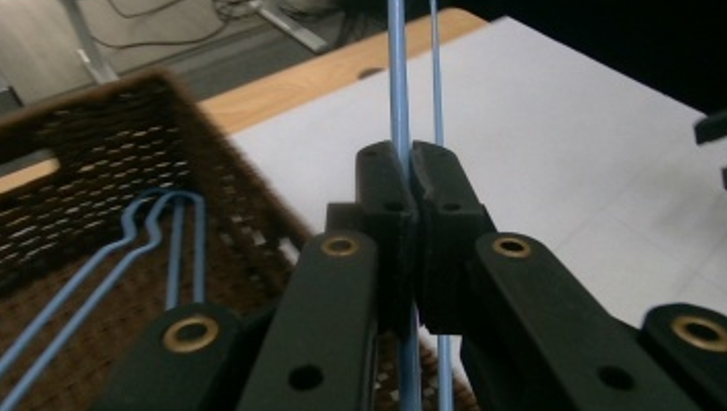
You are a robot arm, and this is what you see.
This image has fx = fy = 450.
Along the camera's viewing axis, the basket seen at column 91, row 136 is 32 centimetres out.
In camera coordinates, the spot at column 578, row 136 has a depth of 49 centimetres.
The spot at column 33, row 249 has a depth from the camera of 34 centimetres.
